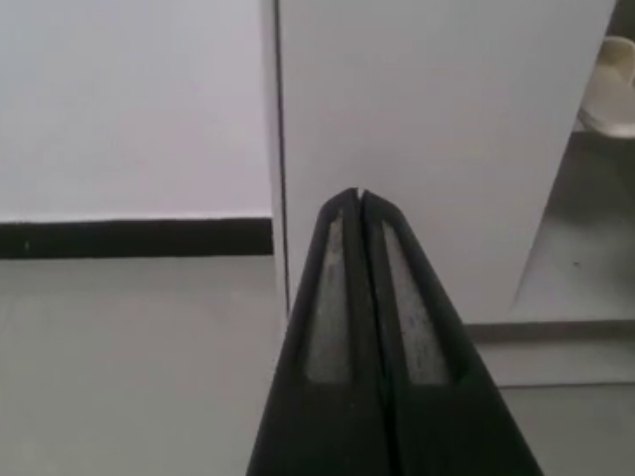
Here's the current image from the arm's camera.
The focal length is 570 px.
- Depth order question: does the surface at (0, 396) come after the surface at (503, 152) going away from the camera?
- Yes
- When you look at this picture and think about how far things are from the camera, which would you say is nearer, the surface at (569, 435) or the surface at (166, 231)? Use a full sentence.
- Between the surface at (569, 435) and the surface at (166, 231), the lens is nearest to the surface at (569, 435).
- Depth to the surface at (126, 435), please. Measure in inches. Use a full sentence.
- The surface at (126, 435) appears at a camera distance of 28.2 inches.
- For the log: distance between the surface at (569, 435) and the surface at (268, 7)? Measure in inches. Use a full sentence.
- The Euclidean distance from the surface at (569, 435) to the surface at (268, 7) measures 25.2 inches.
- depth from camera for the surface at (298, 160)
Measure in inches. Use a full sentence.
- The estimated depth of the surface at (298, 160) from the camera is 19.4 inches.
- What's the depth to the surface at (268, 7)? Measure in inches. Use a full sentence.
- The camera sees the surface at (268, 7) at a depth of 15.5 inches.
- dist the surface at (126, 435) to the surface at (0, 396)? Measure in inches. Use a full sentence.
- The estimated distance from the surface at (0, 396) to the surface at (126, 435) is 7.4 inches.
